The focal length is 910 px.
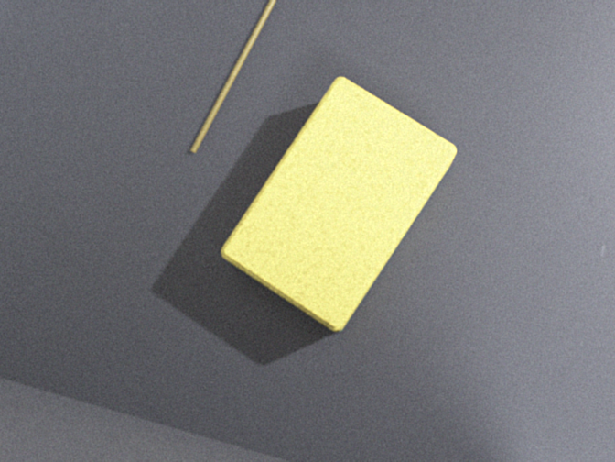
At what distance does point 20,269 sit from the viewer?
1.571ft

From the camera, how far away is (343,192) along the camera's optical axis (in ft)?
1.446

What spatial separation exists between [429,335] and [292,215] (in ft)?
0.308

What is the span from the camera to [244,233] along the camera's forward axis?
44.1 cm

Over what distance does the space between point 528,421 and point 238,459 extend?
0.479 ft

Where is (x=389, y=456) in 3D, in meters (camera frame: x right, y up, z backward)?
(0.041, -0.112, -0.455)

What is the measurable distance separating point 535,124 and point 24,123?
0.271 m

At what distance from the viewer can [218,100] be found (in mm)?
482

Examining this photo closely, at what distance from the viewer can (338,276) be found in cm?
43.5

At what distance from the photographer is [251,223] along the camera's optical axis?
1.448ft

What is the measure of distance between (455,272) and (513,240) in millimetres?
34

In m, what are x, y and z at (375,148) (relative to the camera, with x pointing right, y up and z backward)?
(0.033, 0.040, -0.443)

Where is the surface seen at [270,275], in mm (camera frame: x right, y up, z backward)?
(-18, -21, -437)

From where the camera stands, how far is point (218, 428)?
0.462m

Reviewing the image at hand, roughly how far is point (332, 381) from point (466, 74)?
0.173m

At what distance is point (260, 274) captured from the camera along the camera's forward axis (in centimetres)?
43.8

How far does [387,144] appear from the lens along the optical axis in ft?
1.453

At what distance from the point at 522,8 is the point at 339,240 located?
0.161m
